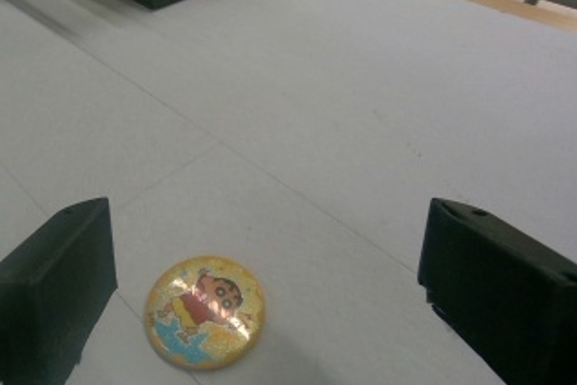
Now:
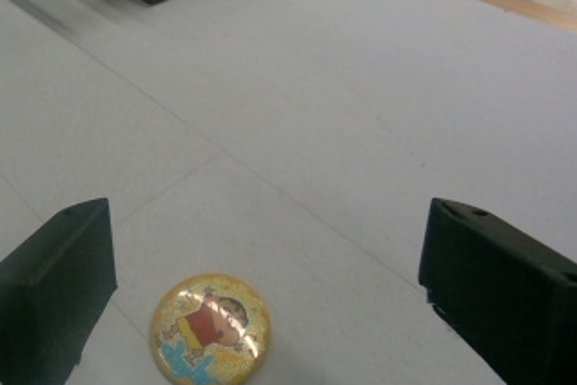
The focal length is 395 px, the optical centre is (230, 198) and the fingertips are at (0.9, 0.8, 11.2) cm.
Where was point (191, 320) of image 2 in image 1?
[185, 300]
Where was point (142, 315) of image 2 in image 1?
[137, 295]
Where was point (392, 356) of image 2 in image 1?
[389, 337]
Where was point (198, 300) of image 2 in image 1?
[193, 281]
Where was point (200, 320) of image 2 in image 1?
[194, 299]
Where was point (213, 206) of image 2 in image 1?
[210, 193]
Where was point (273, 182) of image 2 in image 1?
[269, 171]
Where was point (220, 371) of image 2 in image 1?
[213, 348]
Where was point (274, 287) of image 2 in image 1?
[269, 270]
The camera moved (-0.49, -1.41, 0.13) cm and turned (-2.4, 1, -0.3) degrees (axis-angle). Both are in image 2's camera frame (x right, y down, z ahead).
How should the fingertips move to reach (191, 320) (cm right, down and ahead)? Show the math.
Match in image 1: (185, 300)
Lens distortion: small
Corrected for the turn = (185, 300) rotated by (2.4, -1, 0.3) degrees = (178, 282)
Shift in y = 282 - 320 = -38 px
Pixels from centre = 282 - 198 = 84 px
Depth = (focal length * move down - pixels from centre * move ahead) / shift = (395 * (-1.41) - 84 * 0.13) / (-38) = (-556.95 - 10.92) / (-38) = -567.87 / (-38) = 14.9 cm
Right of the camera = (x - centre x) * depth / focal length = (191 - 230) * 14.9 / 395 = -1.5 cm
Down from the camera = (y - centre y) * depth / focal length = (320 - 198) * 14.9 / 395 = 4.6 cm
From the fingertips = (right, down, depth) - fingertips = (-1.5, 4.6, 14.9) - (0.9, 0.8, 11.2) = (-2.4, 3.8, 3.7) cm
Would closing now pinch that exact spot? no
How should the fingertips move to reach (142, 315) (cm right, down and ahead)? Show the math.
Match in image 1: (137, 295)
Lens distortion: small
Corrected for the turn = (137, 295) rotated by (2.4, -1, 0.3) degrees = (130, 277)
Shift in y = 277 - 315 = -38 px
Pixels from centre = 277 - 198 = 79 px
Depth = (focal length * move down - pixels from centre * move ahead) / shift = (395 * (-1.41) - 79 * 0.13) / (-38) = (-556.95 - 10.27) / (-38) = -567.22 / (-38) = 14.9 cm
Right of the camera = (x - centre x) * depth / focal length = (142 - 230) * 14.9 / 395 = -3.3 cm
Down from the camera = (y - centre y) * depth / focal length = (315 - 198) * 14.9 / 395 = 4.4 cm
From the fingertips = (right, down, depth) - fingertips = (-3.3, 4.4, 14.9) - (0.9, 0.8, 11.2) = (-4.2, 3.6, 3.7) cm
Would closing now pinch that exact spot? no
